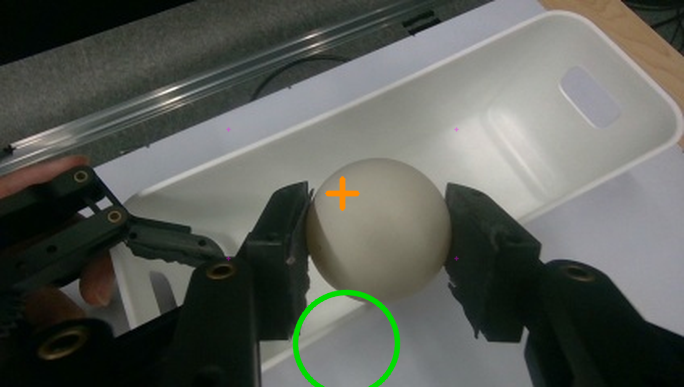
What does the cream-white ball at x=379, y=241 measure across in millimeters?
About 38mm across.

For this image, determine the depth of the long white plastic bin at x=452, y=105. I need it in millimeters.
Roughly 249mm.

